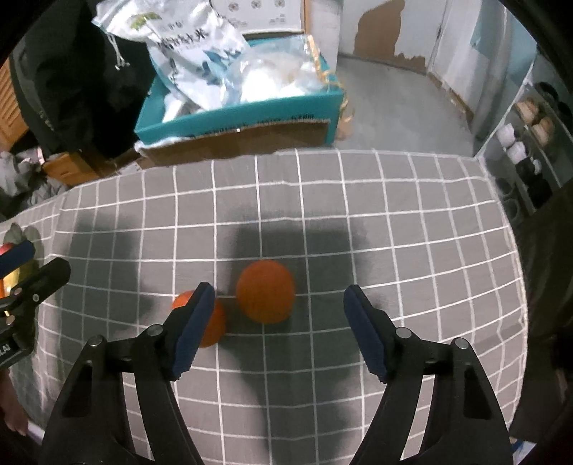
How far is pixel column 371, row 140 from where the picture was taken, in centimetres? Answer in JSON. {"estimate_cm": 72.7}
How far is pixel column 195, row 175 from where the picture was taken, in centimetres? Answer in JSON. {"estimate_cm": 19.5}
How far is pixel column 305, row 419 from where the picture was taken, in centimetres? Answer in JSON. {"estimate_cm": 13.1}
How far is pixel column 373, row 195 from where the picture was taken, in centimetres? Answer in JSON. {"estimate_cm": 19.1}
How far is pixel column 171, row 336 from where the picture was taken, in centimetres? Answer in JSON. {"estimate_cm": 7.0}
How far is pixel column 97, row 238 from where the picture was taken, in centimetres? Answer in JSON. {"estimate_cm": 19.3}
